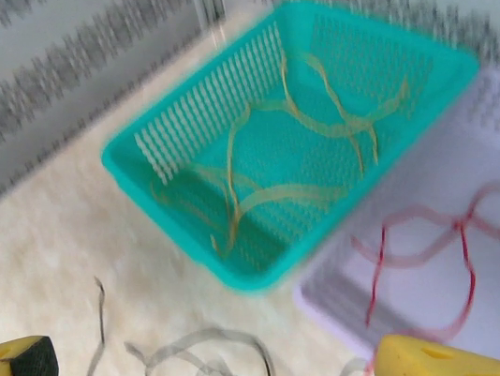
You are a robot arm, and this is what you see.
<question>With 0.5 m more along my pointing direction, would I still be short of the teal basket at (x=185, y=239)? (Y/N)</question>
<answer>N.</answer>
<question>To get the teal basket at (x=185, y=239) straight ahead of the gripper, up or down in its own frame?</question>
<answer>Down.</answer>
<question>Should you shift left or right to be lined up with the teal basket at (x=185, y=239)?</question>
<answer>Left.</answer>
